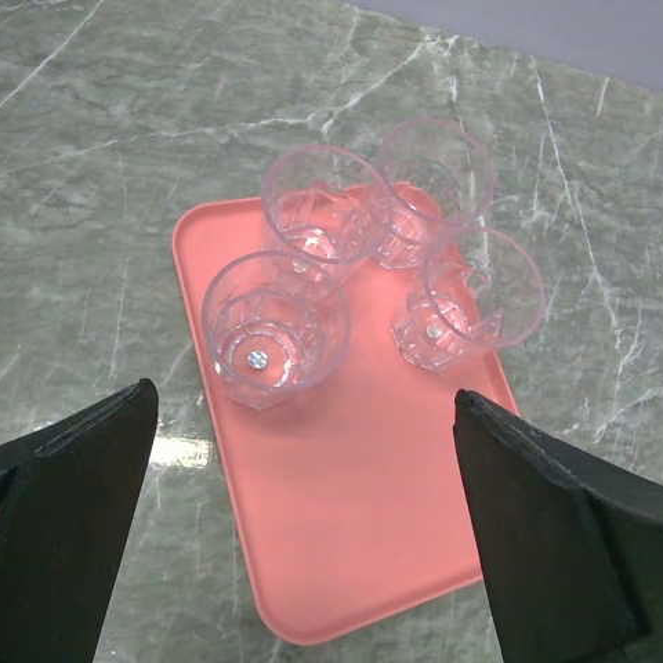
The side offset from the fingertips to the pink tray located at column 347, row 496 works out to 2.0cm to the right.
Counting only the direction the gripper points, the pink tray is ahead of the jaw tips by 6.8cm.
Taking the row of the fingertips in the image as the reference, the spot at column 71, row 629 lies below it.
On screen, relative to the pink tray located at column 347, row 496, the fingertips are higher.
